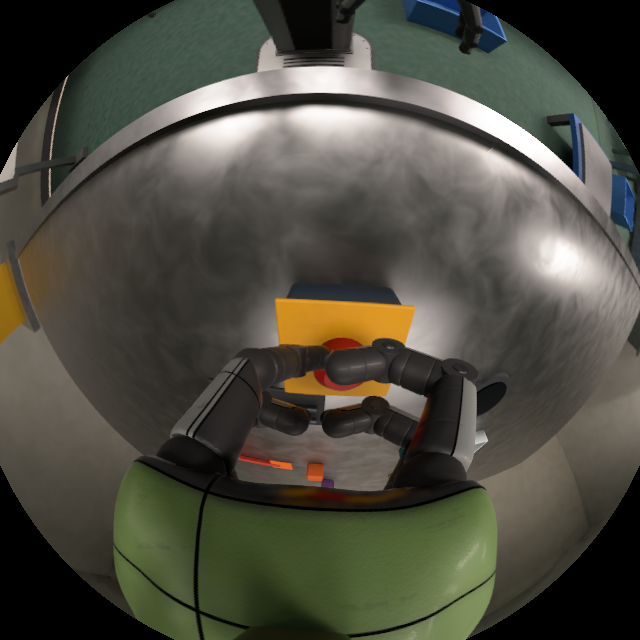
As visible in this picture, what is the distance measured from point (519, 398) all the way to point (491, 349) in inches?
10.00

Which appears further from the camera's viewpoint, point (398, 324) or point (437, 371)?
point (398, 324)

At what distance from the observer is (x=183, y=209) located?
15.9 cm

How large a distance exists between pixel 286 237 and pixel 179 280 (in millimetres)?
135

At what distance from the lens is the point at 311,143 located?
130mm

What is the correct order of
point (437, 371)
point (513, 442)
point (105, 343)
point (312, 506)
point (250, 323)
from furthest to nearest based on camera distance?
point (513, 442)
point (105, 343)
point (250, 323)
point (437, 371)
point (312, 506)

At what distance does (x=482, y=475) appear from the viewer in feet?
2.326

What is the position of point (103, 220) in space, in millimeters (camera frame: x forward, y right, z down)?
(154, -292, -134)

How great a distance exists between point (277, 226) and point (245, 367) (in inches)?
5.56

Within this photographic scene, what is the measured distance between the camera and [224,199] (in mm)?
156

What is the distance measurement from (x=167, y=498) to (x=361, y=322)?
0.506ft

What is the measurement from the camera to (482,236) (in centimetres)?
15.6

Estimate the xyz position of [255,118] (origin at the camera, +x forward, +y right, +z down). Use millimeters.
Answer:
(116, -55, -171)

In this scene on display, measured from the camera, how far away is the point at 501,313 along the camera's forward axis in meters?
0.199

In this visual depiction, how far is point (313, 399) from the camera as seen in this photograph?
28.1 centimetres

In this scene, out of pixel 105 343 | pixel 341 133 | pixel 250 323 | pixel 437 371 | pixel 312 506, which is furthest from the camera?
pixel 105 343

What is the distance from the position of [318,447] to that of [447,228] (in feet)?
1.416

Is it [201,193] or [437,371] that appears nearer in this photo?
[437,371]

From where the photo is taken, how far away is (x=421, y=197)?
147 mm

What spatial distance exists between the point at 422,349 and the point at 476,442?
35.3 centimetres

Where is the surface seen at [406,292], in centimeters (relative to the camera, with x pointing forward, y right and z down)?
(19.6, 8.5, -2.7)

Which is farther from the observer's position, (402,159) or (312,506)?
(402,159)

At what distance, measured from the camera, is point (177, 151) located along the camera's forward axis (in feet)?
0.411
